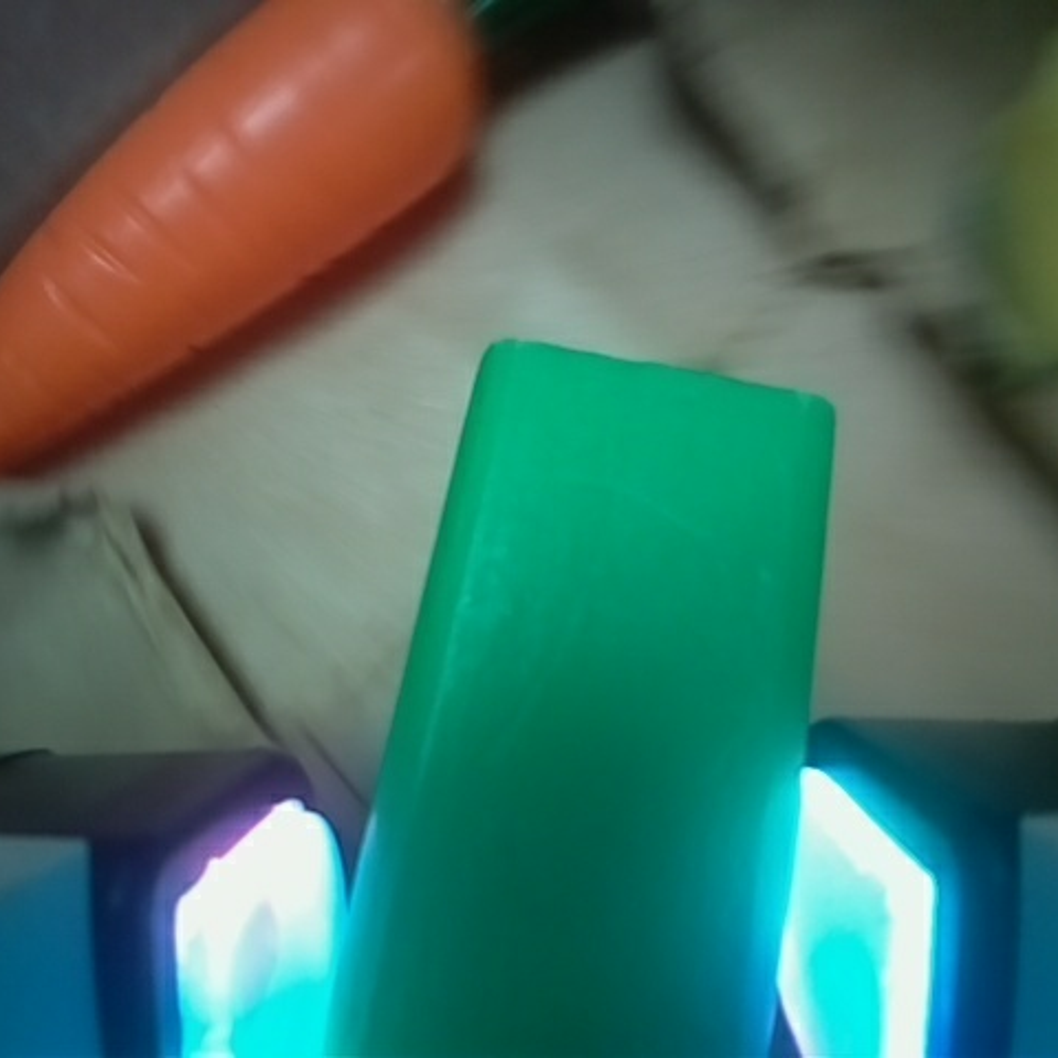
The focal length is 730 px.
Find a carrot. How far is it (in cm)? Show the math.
Location: (329, 111)
Edge pixels: (93, 167), (217, 335)
Apparent size = sqrt((217 - 93)^2 + (335 - 167)^2) = 209 px
Real size ≈ 2.3 cm
Depth = focal length * real size / apparent size = 730 * 2.3 / 209 = 8.0 cm
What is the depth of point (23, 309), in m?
0.08
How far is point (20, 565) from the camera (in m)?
0.09
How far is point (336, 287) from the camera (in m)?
0.10
